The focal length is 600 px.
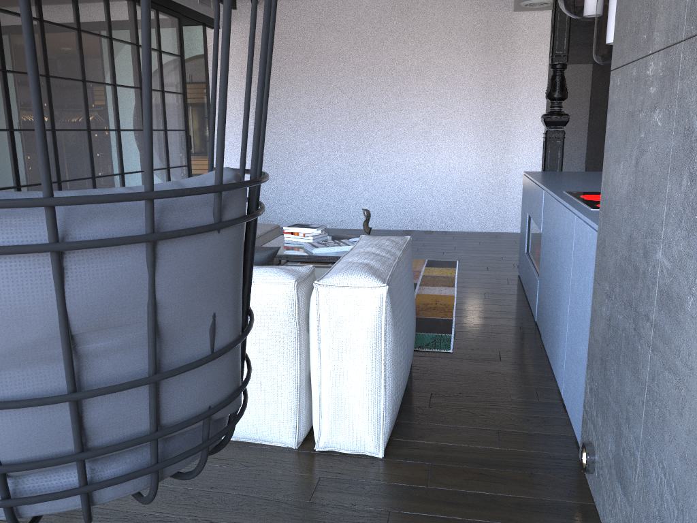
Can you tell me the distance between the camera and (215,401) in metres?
1.01

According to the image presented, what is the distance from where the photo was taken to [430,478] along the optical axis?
6.79ft

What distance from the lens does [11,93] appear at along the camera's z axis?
13.1 feet

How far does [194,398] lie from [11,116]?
149 inches

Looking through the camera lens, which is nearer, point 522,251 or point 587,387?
point 587,387

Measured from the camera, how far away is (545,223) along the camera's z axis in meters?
3.43

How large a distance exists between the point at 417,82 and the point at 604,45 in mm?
4305

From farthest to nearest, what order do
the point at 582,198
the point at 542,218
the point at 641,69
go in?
the point at 542,218 → the point at 582,198 → the point at 641,69

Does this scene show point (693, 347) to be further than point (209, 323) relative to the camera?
Yes

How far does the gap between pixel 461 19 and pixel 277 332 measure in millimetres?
5565

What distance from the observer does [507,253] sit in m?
5.83

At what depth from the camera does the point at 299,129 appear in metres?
7.26

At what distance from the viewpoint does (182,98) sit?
20.8 ft

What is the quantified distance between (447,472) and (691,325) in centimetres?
117

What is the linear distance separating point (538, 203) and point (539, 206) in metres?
0.04

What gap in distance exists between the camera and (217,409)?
99cm

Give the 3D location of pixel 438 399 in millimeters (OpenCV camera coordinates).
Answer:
(397, 594, 2677)

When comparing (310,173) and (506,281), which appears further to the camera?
(310,173)

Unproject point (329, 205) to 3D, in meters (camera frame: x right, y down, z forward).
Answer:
(-0.24, -0.73, 7.39)

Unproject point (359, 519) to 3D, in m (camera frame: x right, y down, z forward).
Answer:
(0.03, 0.78, 1.85)

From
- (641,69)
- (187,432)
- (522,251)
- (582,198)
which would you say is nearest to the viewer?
(187,432)

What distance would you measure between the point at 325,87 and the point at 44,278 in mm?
6668

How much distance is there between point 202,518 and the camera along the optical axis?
186cm
